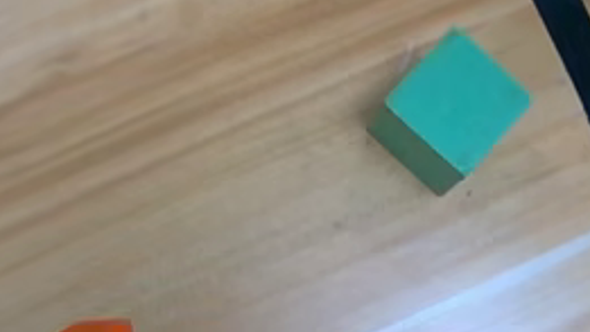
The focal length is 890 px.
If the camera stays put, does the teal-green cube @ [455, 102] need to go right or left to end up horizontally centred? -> Left.
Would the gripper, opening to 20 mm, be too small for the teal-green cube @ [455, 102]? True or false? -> True.
